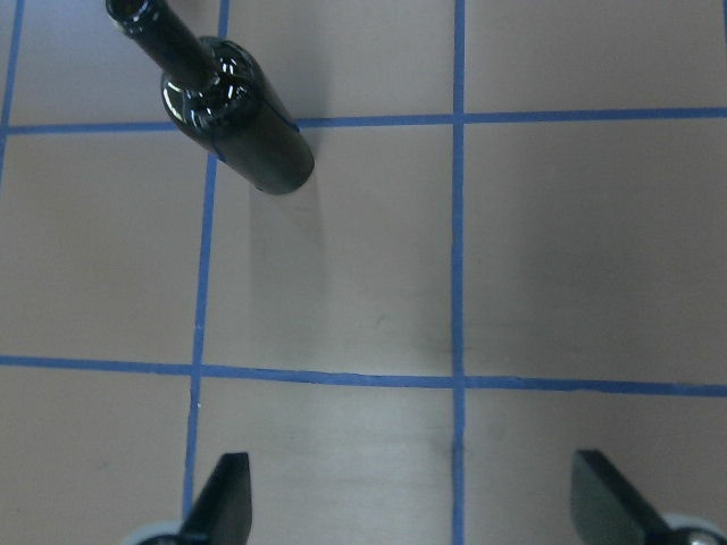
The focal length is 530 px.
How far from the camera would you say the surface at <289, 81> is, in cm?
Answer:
52.3 cm
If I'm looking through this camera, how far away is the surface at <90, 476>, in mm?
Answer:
494 mm
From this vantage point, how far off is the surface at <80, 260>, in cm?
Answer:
52.6 cm
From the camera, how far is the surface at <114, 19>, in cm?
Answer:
26.5 cm
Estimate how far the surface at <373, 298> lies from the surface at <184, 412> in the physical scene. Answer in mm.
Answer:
206 mm
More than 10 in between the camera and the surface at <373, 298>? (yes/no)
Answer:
yes
